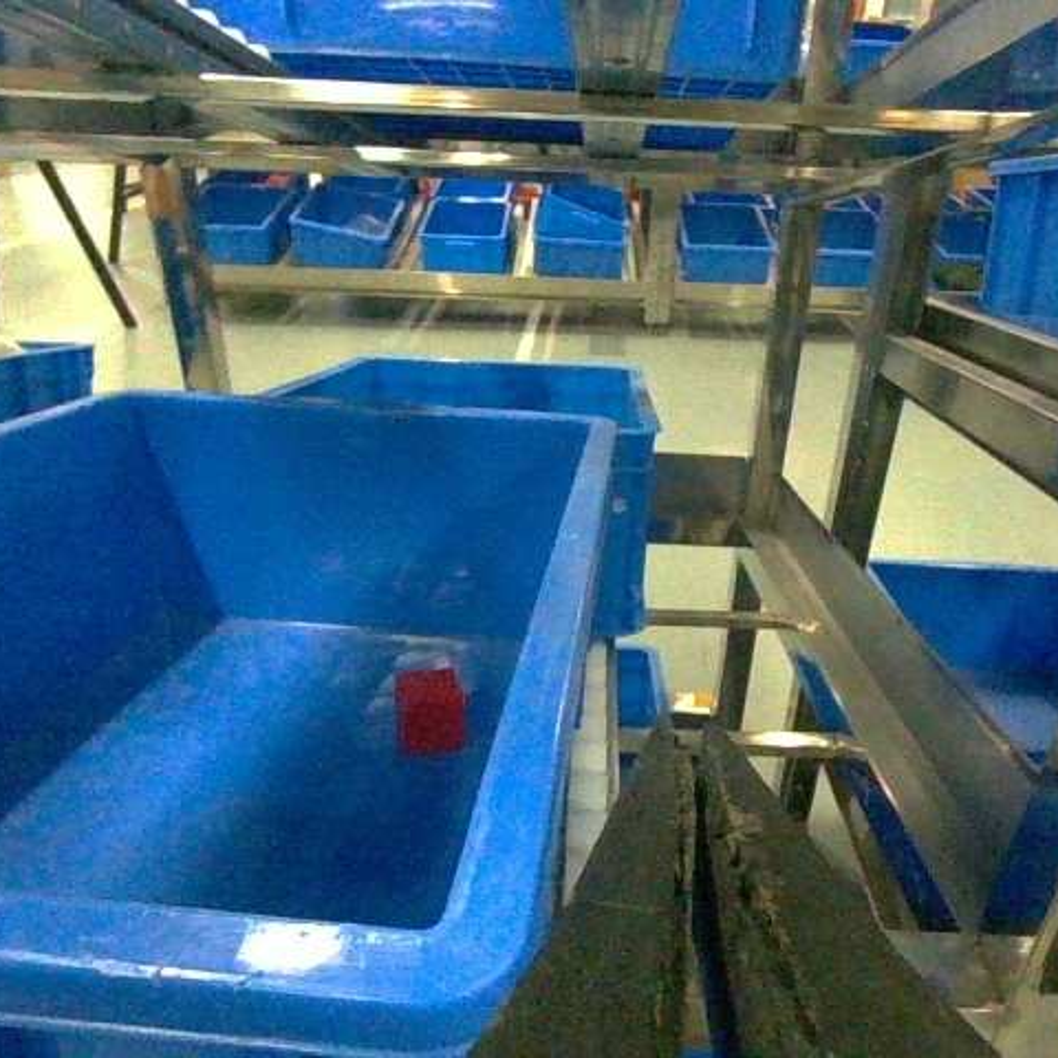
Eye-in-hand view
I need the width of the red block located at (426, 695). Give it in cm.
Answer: approximately 3.6 cm
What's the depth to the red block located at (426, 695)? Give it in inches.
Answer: approximately 20.0 in
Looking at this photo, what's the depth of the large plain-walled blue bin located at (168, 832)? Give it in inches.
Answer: approximately 17.6 in
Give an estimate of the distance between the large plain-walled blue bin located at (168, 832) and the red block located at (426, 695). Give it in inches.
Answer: approximately 5.8 in
